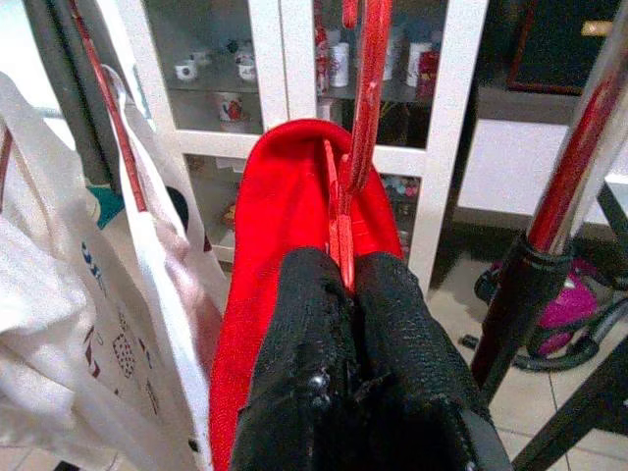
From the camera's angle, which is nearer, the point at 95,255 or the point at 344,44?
the point at 95,255

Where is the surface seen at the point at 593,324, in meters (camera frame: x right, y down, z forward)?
(0.679, 0.223, 0.966)

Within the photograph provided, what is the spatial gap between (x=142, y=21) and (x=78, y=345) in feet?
2.418

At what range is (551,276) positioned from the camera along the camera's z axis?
0.216 meters

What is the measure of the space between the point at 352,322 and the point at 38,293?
0.281 m

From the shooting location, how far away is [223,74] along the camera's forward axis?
94.5 cm

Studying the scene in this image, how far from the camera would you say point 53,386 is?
0.285m

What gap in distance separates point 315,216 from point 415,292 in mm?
86

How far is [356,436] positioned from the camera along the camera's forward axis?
0.058 meters

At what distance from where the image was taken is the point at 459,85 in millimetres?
739

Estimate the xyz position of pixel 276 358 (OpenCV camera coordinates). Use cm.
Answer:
(-0.6, 1.9, 6.1)

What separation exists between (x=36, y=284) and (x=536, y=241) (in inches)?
12.62

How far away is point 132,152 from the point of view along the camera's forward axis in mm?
303

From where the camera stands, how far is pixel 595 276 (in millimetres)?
1012

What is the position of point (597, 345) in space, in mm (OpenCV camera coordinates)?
(679, 271, 954)

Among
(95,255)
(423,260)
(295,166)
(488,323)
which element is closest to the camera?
(295,166)

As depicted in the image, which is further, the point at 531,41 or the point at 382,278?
the point at 531,41

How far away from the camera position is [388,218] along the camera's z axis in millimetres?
149

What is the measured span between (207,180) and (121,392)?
28.71 inches

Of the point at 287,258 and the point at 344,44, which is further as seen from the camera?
the point at 344,44

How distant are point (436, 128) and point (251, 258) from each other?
73.3cm

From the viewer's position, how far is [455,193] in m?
0.886

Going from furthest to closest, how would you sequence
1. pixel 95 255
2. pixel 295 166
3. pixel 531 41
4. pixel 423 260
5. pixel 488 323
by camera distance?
1. pixel 423 260
2. pixel 531 41
3. pixel 95 255
4. pixel 488 323
5. pixel 295 166
